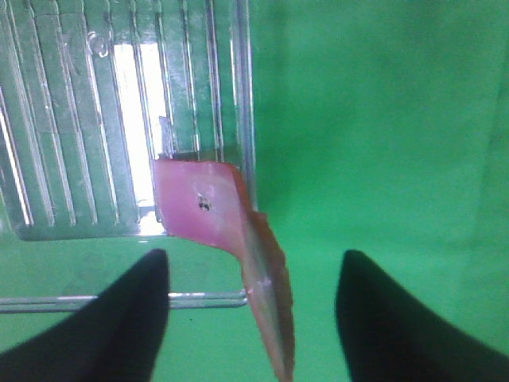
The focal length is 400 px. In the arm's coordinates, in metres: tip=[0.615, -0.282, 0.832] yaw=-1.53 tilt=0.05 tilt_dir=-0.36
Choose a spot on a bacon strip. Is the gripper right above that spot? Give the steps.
Bacon strip: at (215, 210)
Going straight down, the gripper lands at: (248, 190)
Error right in the picture: about -0.015 m
Error up in the picture: about -0.005 m
Picture right, in the arm's axes = (cos(yaw), sin(yaw)) = (cos(-1.53), sin(-1.53)) = (0.041, -0.999)
Picture up, in the arm's axes = (-sin(yaw), cos(yaw)) = (0.999, 0.041)
Move = error right * picture right + error up * picture up = -0.015 * (0.041, -0.999) + (-0.005) * (0.999, 0.041) = (-0.006, 0.015) m
Target = tip + move = (0.615, -0.282) + (-0.006, 0.015) = (0.609, -0.267) m
Distance to move = sqrt((-0.006)^2 + 0.015^2) = 0.016 m
Lined up (within 0.02 m)? 0.016 < 0.02, so yes
